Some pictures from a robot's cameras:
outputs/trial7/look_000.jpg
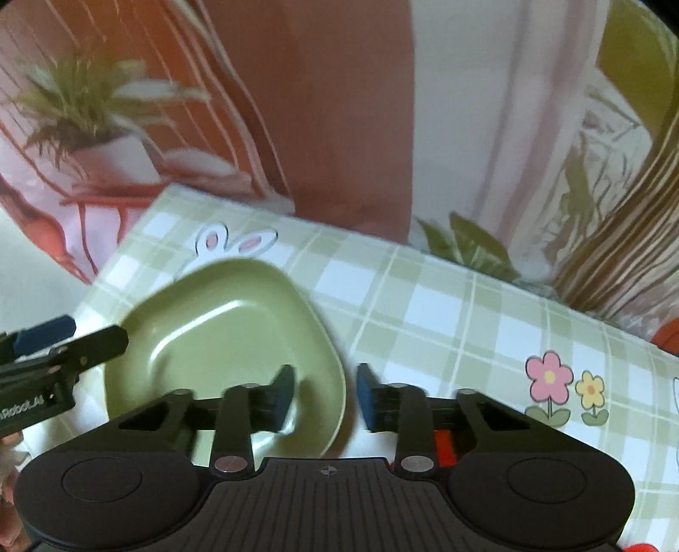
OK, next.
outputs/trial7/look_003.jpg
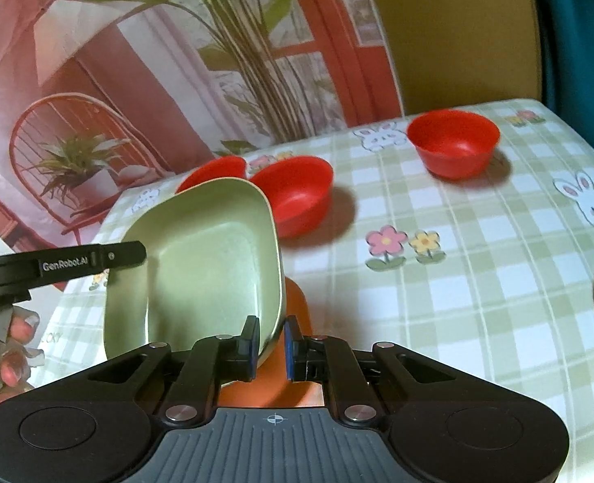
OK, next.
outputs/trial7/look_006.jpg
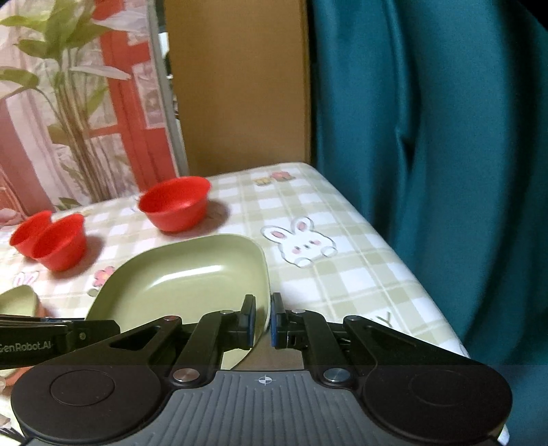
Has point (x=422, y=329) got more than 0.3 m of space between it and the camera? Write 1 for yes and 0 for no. 0
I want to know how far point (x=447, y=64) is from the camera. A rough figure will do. 0.16 m
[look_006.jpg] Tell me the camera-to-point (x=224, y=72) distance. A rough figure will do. 0.45 m
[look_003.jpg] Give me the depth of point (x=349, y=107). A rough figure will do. 0.51 m
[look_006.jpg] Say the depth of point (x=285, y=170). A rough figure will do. 0.53 m
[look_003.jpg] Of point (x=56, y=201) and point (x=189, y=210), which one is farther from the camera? point (x=56, y=201)
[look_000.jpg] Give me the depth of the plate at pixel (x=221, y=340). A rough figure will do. 0.19 m
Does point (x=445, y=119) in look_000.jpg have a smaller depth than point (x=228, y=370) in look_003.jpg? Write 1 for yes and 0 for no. 0
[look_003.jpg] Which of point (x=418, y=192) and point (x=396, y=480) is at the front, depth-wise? point (x=396, y=480)
